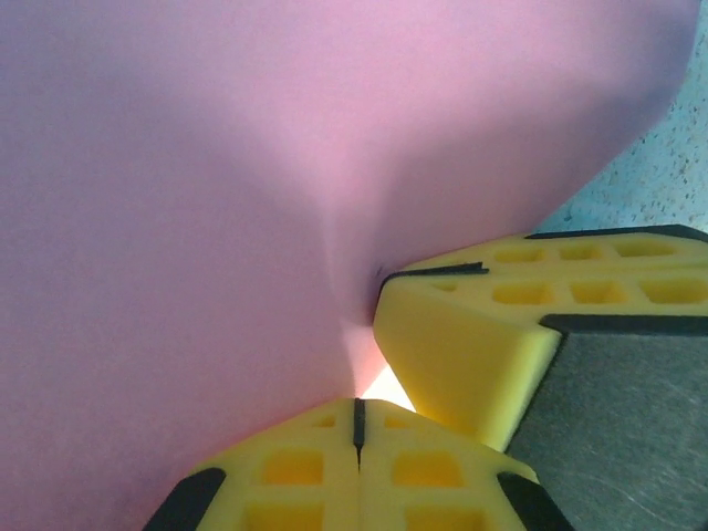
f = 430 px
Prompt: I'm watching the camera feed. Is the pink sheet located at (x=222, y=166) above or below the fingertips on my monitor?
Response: In the picture, the pink sheet located at (x=222, y=166) is above the fingertips.

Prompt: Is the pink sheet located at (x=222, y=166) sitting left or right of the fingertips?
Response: Hmm, left.

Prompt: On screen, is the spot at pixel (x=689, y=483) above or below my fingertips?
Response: In the photo, the spot at pixel (x=689, y=483) is below the fingertips.

